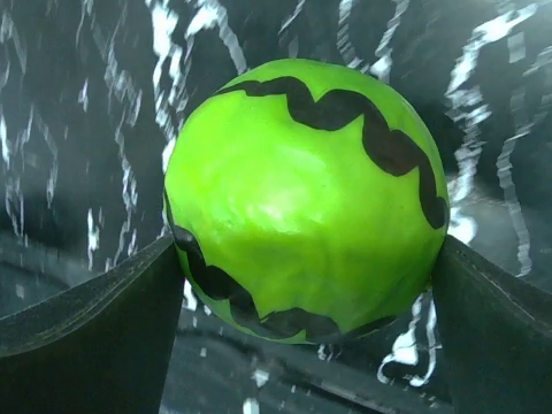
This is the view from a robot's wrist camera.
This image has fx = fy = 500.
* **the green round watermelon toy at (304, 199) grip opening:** 7.2 centimeters
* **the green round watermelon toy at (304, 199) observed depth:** 11.0 centimeters
